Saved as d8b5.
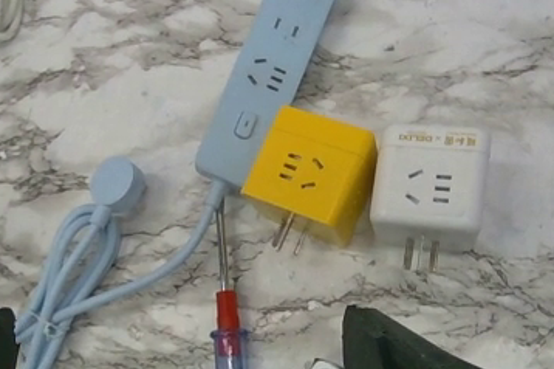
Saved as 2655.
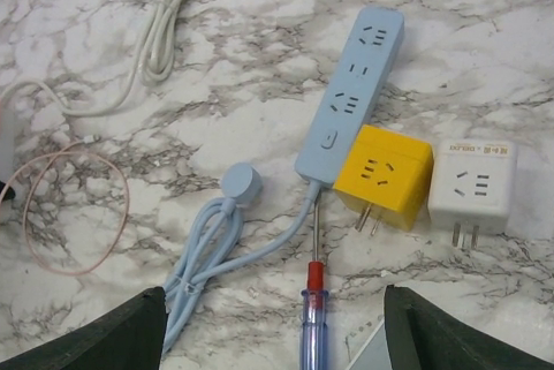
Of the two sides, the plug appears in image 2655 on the right.
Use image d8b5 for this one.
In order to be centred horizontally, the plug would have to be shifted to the left.
